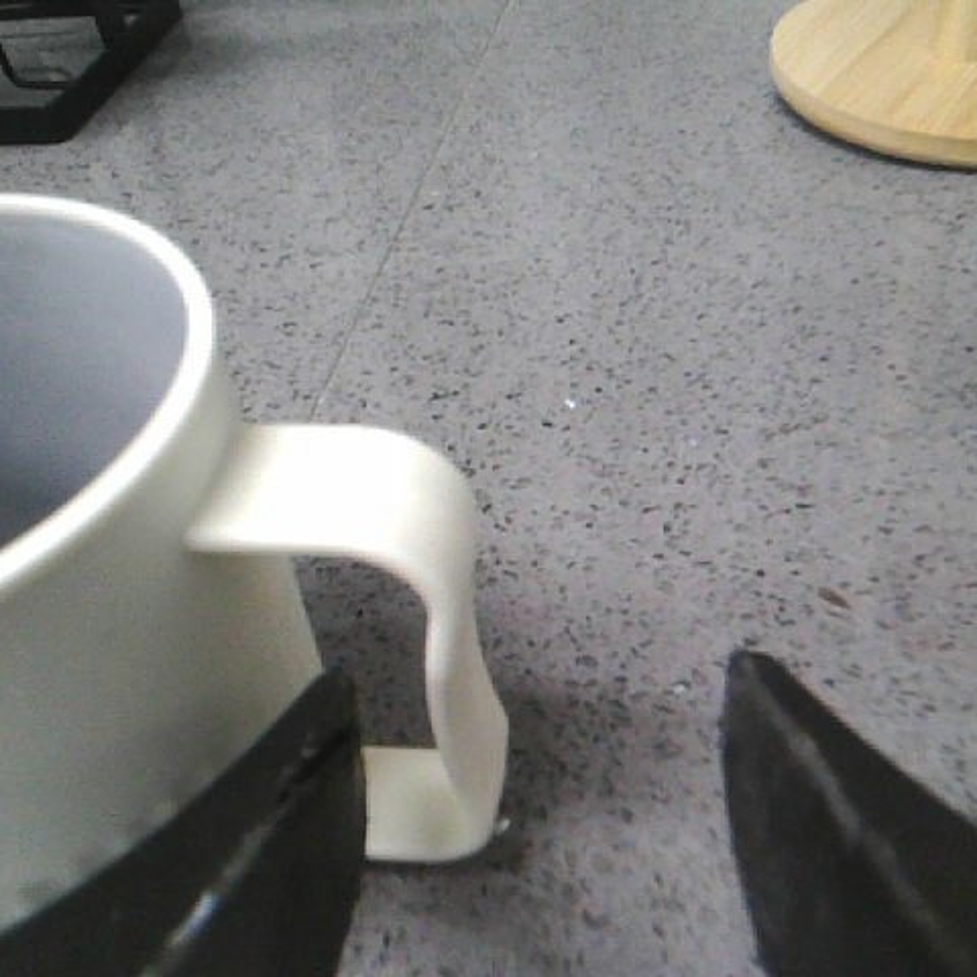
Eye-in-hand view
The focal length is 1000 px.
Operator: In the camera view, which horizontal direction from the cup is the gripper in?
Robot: right
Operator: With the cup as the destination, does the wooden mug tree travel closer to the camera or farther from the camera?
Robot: closer
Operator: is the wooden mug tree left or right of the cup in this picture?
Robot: right
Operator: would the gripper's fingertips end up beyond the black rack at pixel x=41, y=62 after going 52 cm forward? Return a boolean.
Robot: true
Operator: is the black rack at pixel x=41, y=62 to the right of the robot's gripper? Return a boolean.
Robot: false
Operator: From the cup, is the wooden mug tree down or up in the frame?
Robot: up
